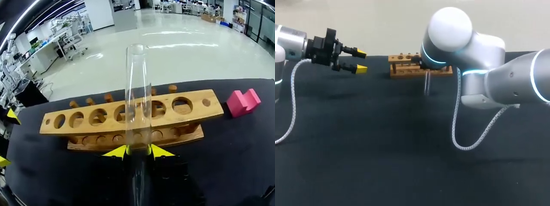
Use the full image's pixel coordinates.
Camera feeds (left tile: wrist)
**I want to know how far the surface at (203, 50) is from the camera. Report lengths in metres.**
Approximately 1.8 metres.

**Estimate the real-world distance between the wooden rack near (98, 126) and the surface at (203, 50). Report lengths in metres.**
About 2.5 metres.

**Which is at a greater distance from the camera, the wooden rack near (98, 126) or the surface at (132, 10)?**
The surface at (132, 10) is more distant.

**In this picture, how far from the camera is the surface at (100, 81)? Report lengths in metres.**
It's roughly 1.6 metres from the lens.

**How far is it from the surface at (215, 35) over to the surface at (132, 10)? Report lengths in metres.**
I get 2.6 metres.

